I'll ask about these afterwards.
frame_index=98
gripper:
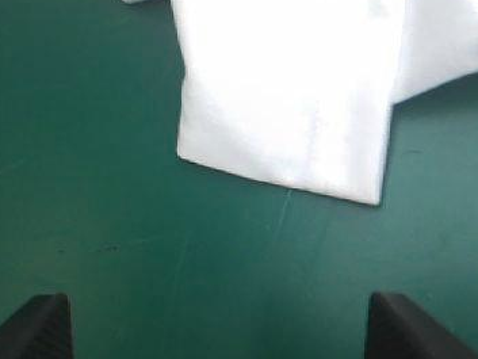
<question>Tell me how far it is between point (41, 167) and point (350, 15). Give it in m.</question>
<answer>0.117</answer>
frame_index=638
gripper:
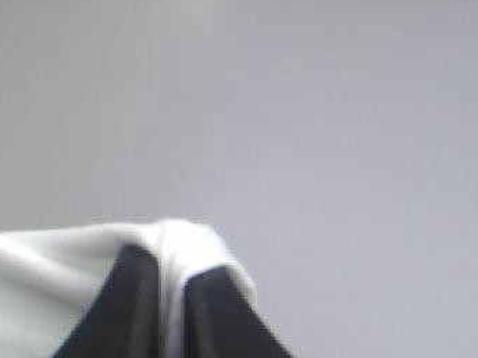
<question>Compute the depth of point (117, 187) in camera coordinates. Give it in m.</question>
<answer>0.850</answer>
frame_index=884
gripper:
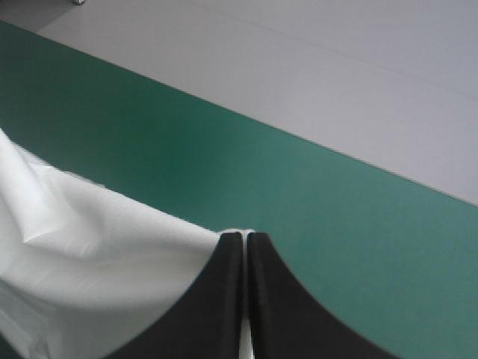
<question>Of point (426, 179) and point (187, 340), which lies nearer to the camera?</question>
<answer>point (187, 340)</answer>
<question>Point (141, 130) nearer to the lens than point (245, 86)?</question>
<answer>yes</answer>
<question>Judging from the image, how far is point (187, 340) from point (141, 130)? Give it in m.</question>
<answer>0.618</answer>
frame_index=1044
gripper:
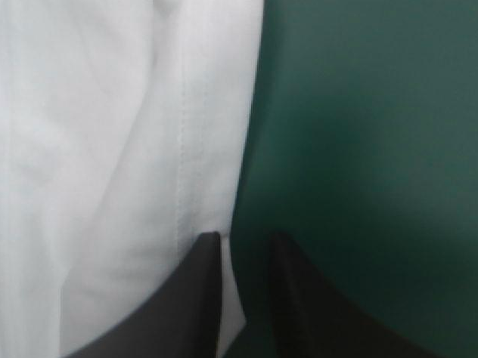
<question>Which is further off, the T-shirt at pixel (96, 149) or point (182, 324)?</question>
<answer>T-shirt at pixel (96, 149)</answer>
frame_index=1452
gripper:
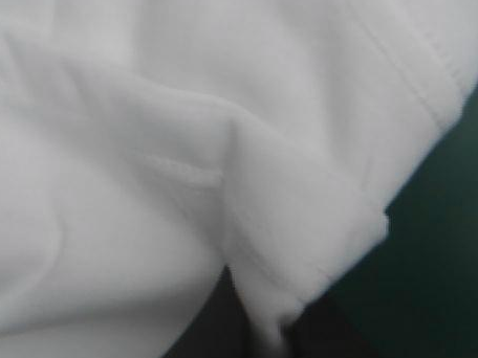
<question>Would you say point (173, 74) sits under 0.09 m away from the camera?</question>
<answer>no</answer>
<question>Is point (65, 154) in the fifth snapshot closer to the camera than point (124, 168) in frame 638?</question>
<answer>yes</answer>
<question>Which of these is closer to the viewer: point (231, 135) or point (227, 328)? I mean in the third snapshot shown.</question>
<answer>point (227, 328)</answer>
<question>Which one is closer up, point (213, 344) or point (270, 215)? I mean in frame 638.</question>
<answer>point (213, 344)</answer>
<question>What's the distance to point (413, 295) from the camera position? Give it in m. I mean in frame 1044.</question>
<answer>0.117</answer>
